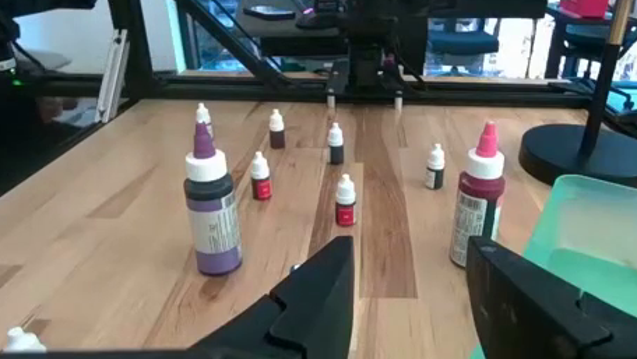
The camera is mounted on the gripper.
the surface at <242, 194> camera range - 47.7 centimetres
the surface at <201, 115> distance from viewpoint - 58.8 centimetres
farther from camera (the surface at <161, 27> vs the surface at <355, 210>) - the surface at <161, 27>
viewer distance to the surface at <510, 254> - 8.9 centimetres
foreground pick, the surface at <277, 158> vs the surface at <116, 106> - the surface at <277, 158>
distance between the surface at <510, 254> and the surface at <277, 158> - 47.1 centimetres
